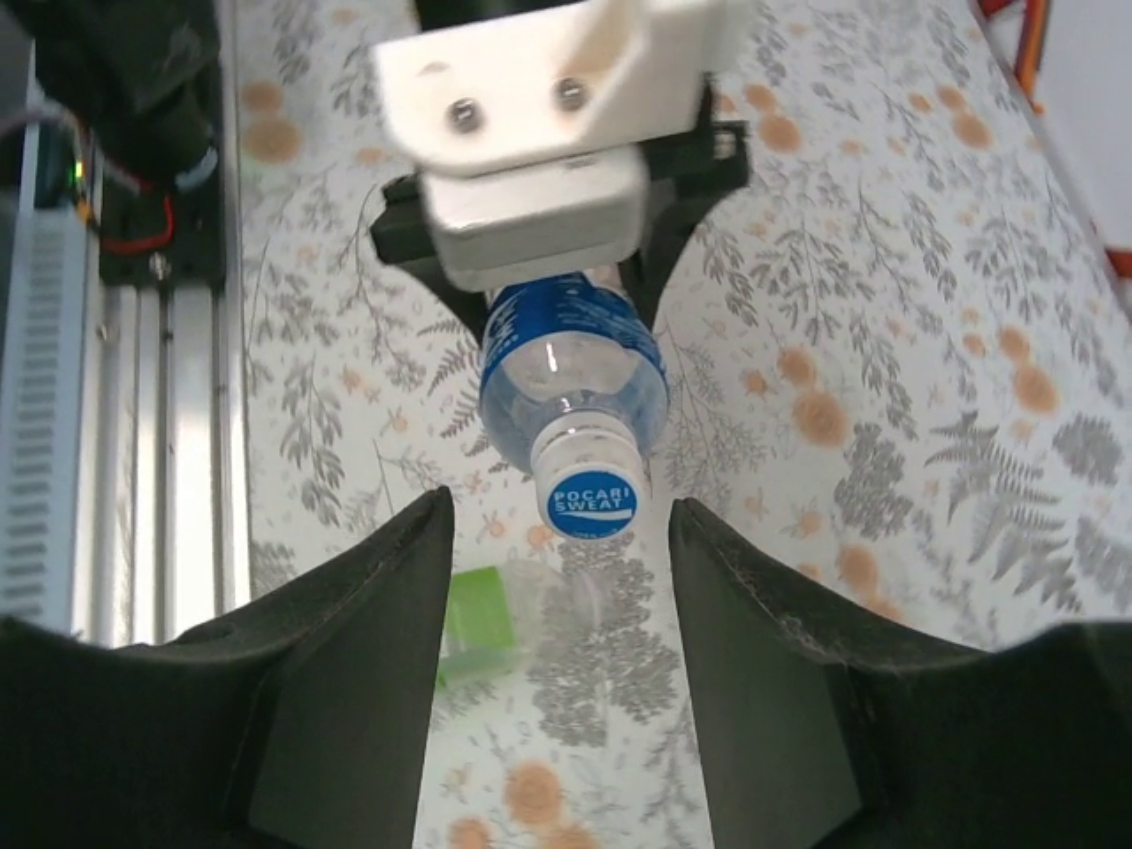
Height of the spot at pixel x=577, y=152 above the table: 0.320 metres.
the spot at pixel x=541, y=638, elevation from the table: 0.000 metres.
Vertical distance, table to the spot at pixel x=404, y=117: 0.316 metres.
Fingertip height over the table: 0.274 metres.
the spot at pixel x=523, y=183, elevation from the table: 0.315 metres.
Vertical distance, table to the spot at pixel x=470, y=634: 0.058 metres.
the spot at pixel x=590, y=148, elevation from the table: 0.320 metres.
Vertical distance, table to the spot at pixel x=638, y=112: 0.327 metres.
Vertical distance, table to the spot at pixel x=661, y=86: 0.331 metres.
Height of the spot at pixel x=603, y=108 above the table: 0.327 metres.
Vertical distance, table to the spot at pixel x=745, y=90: 0.000 metres.
